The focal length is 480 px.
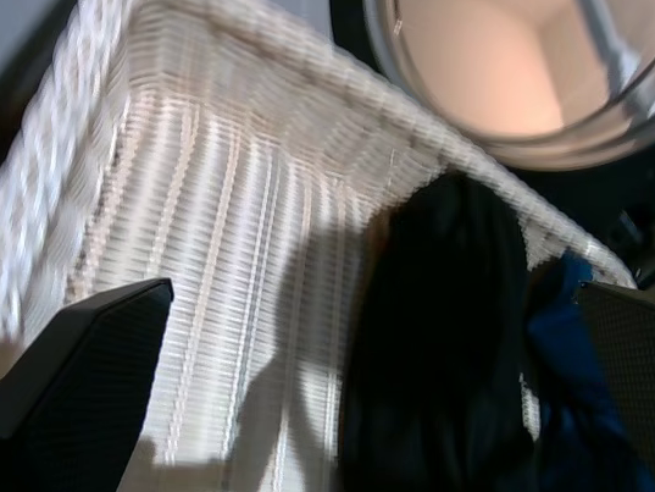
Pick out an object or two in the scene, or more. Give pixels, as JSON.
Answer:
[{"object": "round glass door", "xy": [509, 50]}]

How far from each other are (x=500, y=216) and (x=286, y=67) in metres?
0.141

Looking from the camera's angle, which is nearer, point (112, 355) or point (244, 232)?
point (112, 355)

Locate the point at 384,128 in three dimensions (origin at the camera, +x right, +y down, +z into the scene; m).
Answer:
(0.027, -0.056, 0.230)

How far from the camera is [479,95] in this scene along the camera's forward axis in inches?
13.76

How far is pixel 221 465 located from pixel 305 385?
0.168 ft

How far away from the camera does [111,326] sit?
8.2 centimetres

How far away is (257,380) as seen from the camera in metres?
0.209

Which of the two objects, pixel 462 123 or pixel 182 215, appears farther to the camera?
pixel 462 123

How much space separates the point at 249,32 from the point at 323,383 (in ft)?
0.517

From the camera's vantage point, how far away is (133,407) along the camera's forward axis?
9.1 cm

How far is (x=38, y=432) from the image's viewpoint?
63 mm

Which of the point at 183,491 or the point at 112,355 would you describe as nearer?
the point at 112,355

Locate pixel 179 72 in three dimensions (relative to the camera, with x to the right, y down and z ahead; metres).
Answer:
(-0.061, -0.071, 0.196)

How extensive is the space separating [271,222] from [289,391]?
80 millimetres

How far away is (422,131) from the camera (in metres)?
0.231

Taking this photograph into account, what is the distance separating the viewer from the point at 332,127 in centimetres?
22.9

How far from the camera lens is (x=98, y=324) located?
0.258 ft
